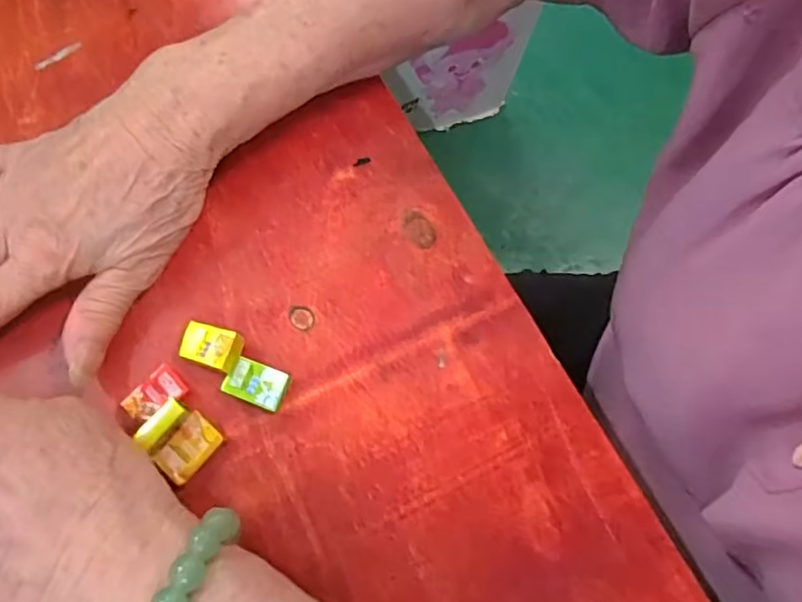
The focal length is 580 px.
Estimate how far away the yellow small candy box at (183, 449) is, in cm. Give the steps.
Endpoints: (210, 422), (163, 475)
Physical size: about 2.9 cm
Size in pixels = sqrt((210 - 163)^2 + (475 - 422)^2) = 71 px
Distance = focal length * physical size / size in pixels = 580 * 2.9 / 71 = 23.7 cm
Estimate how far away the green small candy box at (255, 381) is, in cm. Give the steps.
Endpoints: (228, 372), (284, 396)
Physical size: about 2.6 cm
Size in pixels = sqrt((284 - 228)^2 + (396 - 372)^2) = 61 px
Distance = focal length * physical size / size in pixels = 580 * 2.6 / 61 = 24.7 cm
